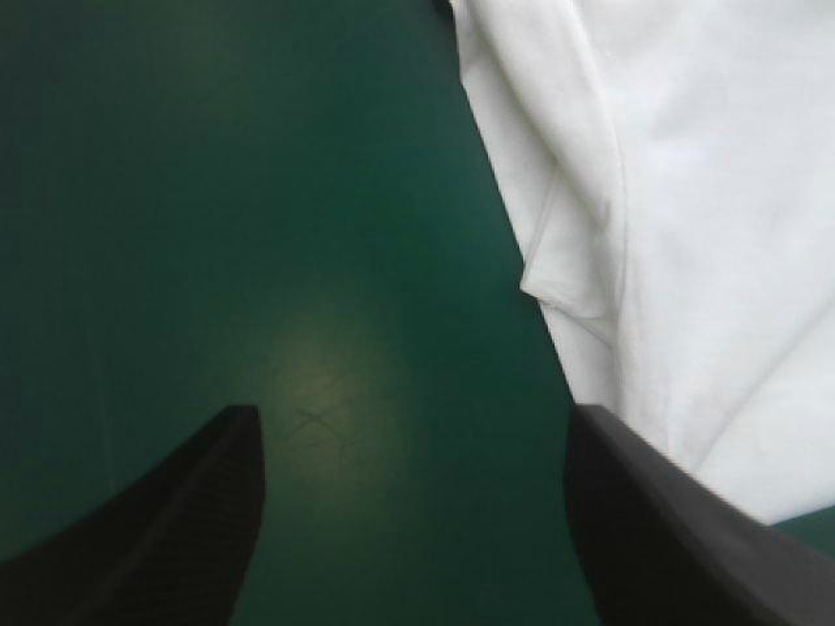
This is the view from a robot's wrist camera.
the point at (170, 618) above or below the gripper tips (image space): below
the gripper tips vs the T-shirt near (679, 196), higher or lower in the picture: lower
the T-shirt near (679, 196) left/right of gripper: right
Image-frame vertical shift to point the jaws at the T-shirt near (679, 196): up
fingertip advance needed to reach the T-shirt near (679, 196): 14.5 cm
